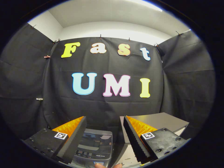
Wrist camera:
How far is the black cloth wall at (104,109) from point (93,50)? Answer in a sentence.
As the crow flies, the black cloth wall at (104,109) to point (93,50) is 36 inches.
Checking: how far is the grey counter at (160,121) from my camera right now? Answer in a sentence.
The grey counter at (160,121) sits 13 inches from the camera.
how about the black cloth wall at (104,109), is it farther than 50 inches from the camera
Reply YES or NO.
NO.
Point (126,37) is how far from the camera? Answer in a sentence.
Point (126,37) sits 43 inches from the camera.
how far away is point (99,70) from the camera in this shot
Answer in a sentence.
The distance from the camera to point (99,70) is 37 inches.
What's the distance from my viewpoint to point (100,107)? Answer in a sentence.
Point (100,107) appears at a camera distance of 34 inches.
Need depth of point (163,61) from the camera. Answer in a sentence.
From the look of it, point (163,61) is 40 inches from the camera.
